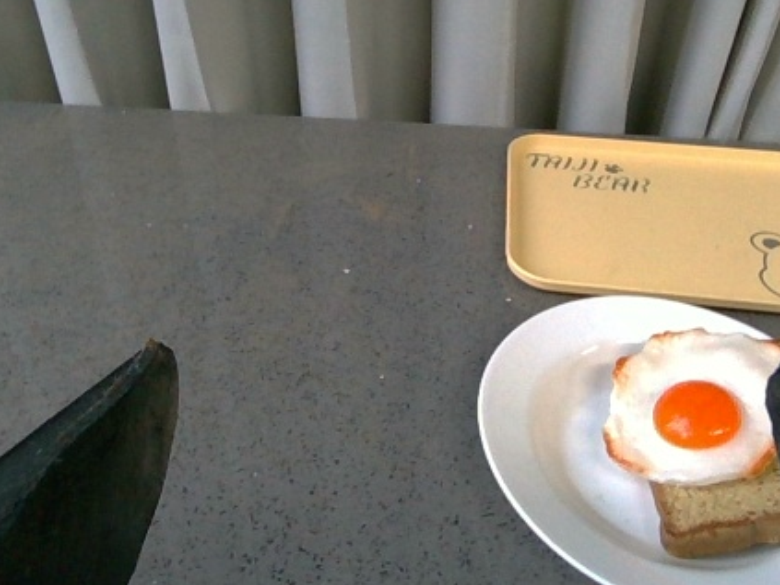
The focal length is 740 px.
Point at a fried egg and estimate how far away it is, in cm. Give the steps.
Position in the image: (686, 421)
Edge pixels: (684, 484), (699, 328)
Size in pixels = √((699 - 684)² + (484 - 328)²) = 157 px
Real size ≈ 8.1 cm
Depth = focal length × real size / size in pixels = 740 × 8.1 / 157 = 38.2 cm
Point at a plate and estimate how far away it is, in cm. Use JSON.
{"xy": [546, 379], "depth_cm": 41.0}
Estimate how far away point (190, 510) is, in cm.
35.8
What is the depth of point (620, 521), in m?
0.354
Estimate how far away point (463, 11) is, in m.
0.651
